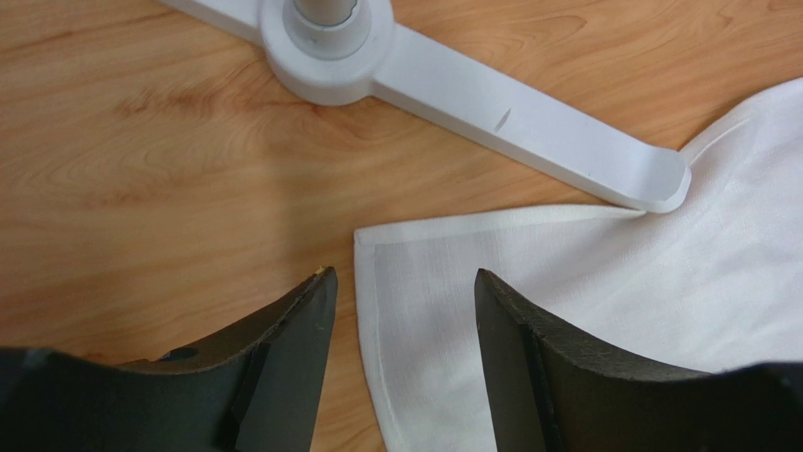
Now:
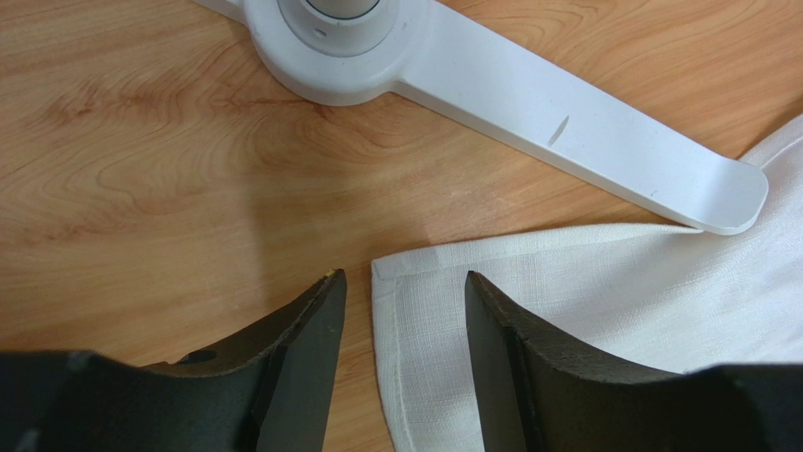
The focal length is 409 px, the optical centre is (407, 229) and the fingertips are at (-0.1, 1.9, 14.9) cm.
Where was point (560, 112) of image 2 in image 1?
[503, 105]
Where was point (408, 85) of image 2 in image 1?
[381, 85]
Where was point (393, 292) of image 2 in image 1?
[372, 259]
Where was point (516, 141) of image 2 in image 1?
[469, 130]
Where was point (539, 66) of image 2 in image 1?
[483, 72]
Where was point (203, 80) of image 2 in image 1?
[229, 87]
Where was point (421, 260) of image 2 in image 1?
[398, 232]
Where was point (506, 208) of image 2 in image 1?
[470, 191]
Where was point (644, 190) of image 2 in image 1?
[580, 170]
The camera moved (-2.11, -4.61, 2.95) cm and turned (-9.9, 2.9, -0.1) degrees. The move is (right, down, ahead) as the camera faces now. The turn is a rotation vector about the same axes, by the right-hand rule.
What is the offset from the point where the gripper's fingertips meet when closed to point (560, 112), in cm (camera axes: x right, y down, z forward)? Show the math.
Match in image 1: (503, 105)
Lens distortion: small
Without the rotation = (503, 105) rotated by (9.9, -2.9, 0.1) degrees = (488, 25)
Disparity in y = 25 - 112 = -87 px
Pixels from centre = 25 - 229 = -204 px
Depth = (focal length × move down - pixels from centre × move ahead) / disparity = (409 × (-4.61) - (-204) × 2.95) / (-87) = (-1885.49 - (-601.8)) / (-87) = -1283.69 / (-87) = 14.8 cm
Right of the camera = (x - centre x) × depth / focal length = (560 - 407) × 14.8 / 409 = 5.5 cm
Down from the camera = (y - centre y) × depth / focal length = (112 - 229) × 14.8 / 409 = -4.2 cm
From the fingertips = (right, down, depth) - fingertips = (5.5, -4.2, 14.8) - (-0.1, 1.9, 14.9) = (5.6, -6.1, -0.1) cm
Is that point where the fingertips would close? no
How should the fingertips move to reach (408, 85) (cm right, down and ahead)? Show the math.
Match in image 1: (381, 85)
Lens distortion: small
Without the rotation = (381, 85) rotated by (9.9, -2.9, 0.1) degrees = (357, -2)
Disparity in y = -2 - 85 = -87 px
Pixels from centre = -2 - 229 = -231 px
Depth = (focal length × move down - pixels from centre × move ahead) / disparity = (409 × (-4.61) - (-231) × 2.95) / (-87) = (-1885.49 - (-681.45)) / (-87) = -1204.04 / (-87) = 13.8 cm
Right of the camera = (x - centre x) × depth / focal length = (408 - 407) × 13.8 / 409 = 0.0 cm
Down from the camera = (y - centre y) × depth / focal length = (85 - 229) × 13.8 / 409 = -4.9 cm
From the fingertips = (right, down, depth) - fingertips = (0.0, -4.9, 13.8) - (-0.1, 1.9, 14.9) = (0.1, -6.8, -1.1) cm
Is that point where the fingertips would close? no
